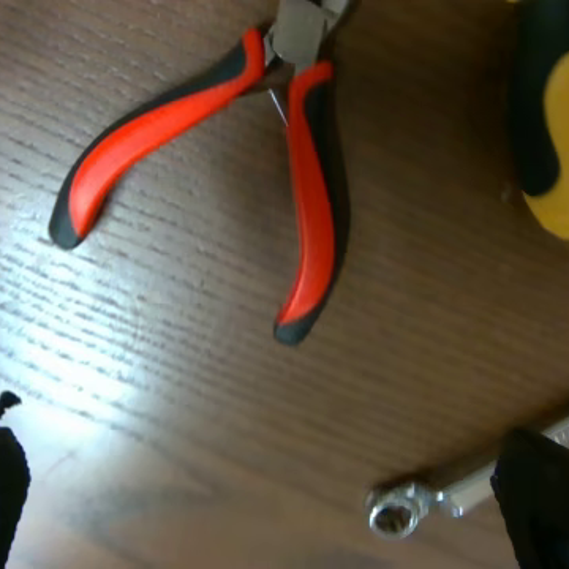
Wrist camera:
Is the robot's tool lined up with the pliers located at 280,49, allowing 5 cm of error?
no

How much approach distance remains between the fingertips and the pliers located at 280,49?
7.5 cm

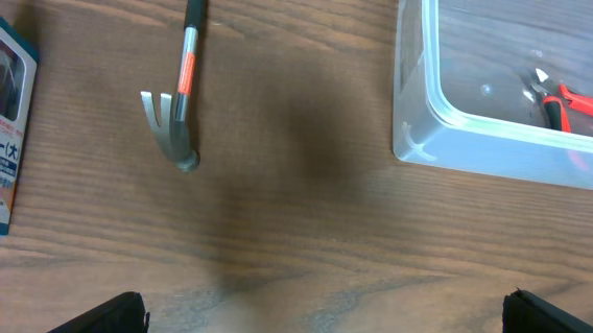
Is the robot's tool lined up with the container located at 472,126, allowing 3 cm of error?
no

How much approach distance remains between the fingertips and the box located at 17,52?
16.9 cm

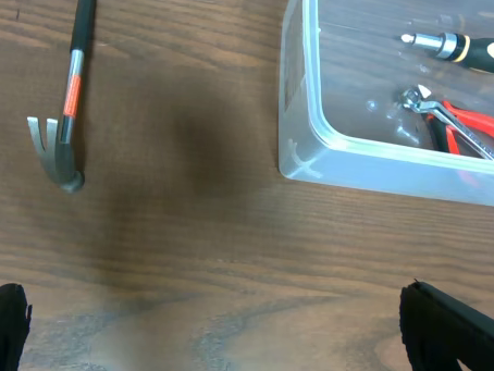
How much approach distance remains between the fingertips and the container located at 356,141?
10.5 cm

